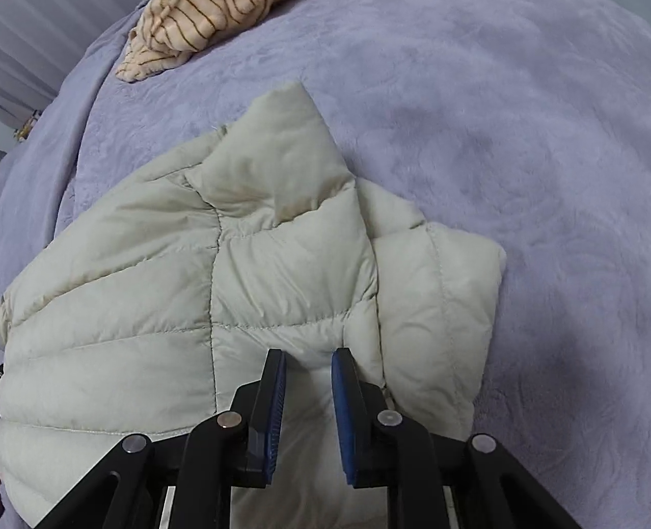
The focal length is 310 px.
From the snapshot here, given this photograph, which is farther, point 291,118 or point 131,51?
point 131,51

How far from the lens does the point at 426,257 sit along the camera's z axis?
11.2 cm

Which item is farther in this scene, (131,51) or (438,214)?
(131,51)

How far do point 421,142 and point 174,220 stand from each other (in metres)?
0.13

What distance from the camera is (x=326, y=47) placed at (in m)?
0.21

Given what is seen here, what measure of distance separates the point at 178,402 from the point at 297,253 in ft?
0.27

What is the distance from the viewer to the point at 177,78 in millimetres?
299

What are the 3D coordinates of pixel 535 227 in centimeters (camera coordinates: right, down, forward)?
(9.4, -1.8, 11.6)

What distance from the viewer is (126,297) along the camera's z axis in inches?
5.06

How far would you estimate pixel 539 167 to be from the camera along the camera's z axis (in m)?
0.12

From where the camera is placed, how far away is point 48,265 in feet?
0.49

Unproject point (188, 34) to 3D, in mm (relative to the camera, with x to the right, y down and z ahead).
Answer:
(-158, -281, 274)

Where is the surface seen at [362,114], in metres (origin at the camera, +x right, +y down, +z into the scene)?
(0.023, -0.088, 0.168)

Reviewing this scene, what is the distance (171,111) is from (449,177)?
0.27 m

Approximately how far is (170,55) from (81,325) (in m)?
0.39

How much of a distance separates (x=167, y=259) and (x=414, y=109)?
0.15m

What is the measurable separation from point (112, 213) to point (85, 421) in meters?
0.12

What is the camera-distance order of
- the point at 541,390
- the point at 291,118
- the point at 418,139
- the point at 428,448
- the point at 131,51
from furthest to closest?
the point at 131,51 > the point at 418,139 > the point at 291,118 > the point at 541,390 > the point at 428,448

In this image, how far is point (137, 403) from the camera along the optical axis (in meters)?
0.11

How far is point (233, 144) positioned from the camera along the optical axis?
133mm

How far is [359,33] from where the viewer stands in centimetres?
19.9

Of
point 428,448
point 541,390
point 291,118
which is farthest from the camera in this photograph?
point 291,118

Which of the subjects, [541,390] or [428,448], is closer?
[428,448]
